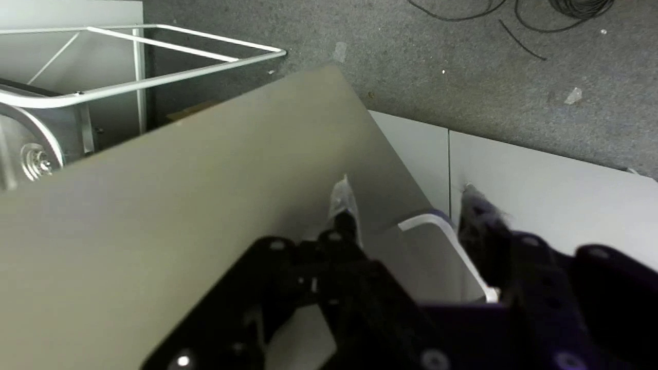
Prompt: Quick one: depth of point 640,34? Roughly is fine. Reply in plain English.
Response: Point 640,34 sits about 1.3 meters away.

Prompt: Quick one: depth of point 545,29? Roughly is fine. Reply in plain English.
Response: Point 545,29 sits about 1.4 meters away.

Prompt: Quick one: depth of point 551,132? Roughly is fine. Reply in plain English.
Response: Point 551,132 sits about 1.5 meters away.

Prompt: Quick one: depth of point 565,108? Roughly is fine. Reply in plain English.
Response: Point 565,108 sits about 1.5 meters away.

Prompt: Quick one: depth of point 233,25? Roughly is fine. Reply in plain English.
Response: Point 233,25 sits about 1.7 meters away.

